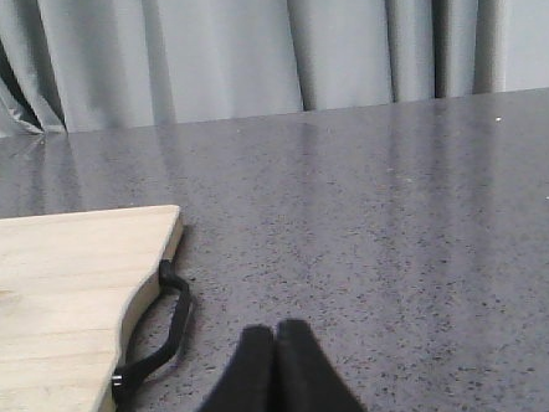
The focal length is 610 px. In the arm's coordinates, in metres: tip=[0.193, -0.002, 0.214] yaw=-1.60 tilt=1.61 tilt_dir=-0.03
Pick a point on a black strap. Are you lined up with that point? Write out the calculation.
Black strap: pixel (129, 376)
Going straight down, the gripper lands: below the image
Gap right in the image ≈ -0.076 m
Gap up in the image ≈ 0.122 m
Image right, in the arm's axes = (cos(yaw), sin(yaw)) = (cos(-1.60), sin(-1.60)) = (-0.029, -1.000)
Image up, in the arm's axes = (-sin(yaw), cos(yaw)) = (1.000, -0.029)
Move = gap right · image right + gap up · image up = -0.076 · (-0.029, -1.000) + 0.122 · (1.000, -0.029) = (0.124, 0.072) m
New position = tip + move = (0.193, -0.002) + (0.124, 0.072) = (0.317, 0.070) m
Length of the move = √(0.124² + 0.072²) = 0.143 m
Lined up (within 0.02 m)? 0.143 ≥ 0.02, so no
